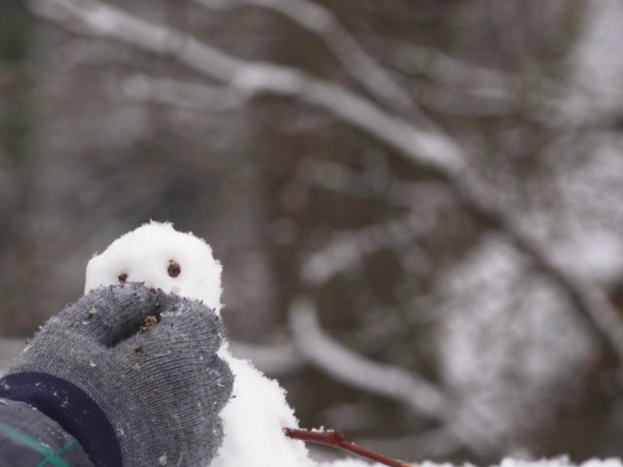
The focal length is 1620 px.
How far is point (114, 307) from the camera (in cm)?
82.6
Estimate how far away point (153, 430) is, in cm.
77.7
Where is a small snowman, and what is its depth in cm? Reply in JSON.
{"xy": [251, 459], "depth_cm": 88.8}
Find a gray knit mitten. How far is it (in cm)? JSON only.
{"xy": [133, 397], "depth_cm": 77.5}
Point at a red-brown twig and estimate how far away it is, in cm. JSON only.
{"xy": [352, 448], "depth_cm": 90.6}
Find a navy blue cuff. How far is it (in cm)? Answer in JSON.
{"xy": [69, 418], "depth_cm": 75.2}
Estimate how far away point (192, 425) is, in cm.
78.8
